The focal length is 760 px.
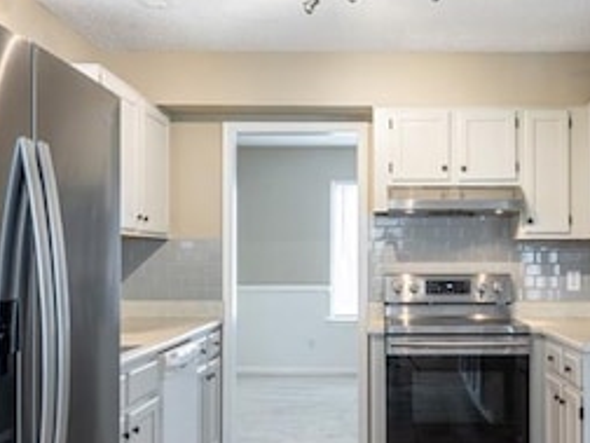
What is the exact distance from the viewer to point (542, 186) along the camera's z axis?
13.7 feet

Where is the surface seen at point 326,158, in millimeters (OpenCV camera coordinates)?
(367, -663, 8220)

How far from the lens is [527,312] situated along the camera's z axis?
441cm

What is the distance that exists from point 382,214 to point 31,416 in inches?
121

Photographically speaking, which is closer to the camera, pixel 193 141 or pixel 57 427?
pixel 57 427

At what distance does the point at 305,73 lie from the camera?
4.46 m

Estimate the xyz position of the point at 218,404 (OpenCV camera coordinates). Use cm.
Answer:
(-45, 113, 473)

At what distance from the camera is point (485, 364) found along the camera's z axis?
3838 mm

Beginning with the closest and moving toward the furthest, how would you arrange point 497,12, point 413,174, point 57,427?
point 57,427 → point 497,12 → point 413,174

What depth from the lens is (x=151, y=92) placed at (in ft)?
15.1

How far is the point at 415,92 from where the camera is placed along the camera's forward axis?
4358 mm

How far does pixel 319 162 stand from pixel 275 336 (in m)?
1.90

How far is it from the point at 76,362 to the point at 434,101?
3035 mm

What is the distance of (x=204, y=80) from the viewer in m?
4.56

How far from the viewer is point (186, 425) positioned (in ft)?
12.6

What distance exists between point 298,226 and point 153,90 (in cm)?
381

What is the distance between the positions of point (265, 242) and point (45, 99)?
658cm

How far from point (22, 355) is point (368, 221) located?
10.5 feet

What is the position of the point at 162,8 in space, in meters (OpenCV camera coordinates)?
(-0.59, -0.99, 3.78)

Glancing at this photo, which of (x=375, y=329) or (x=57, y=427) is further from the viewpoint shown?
(x=375, y=329)

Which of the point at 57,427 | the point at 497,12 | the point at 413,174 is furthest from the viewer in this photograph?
the point at 413,174

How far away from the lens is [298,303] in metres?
8.12

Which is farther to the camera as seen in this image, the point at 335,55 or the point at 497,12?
the point at 335,55
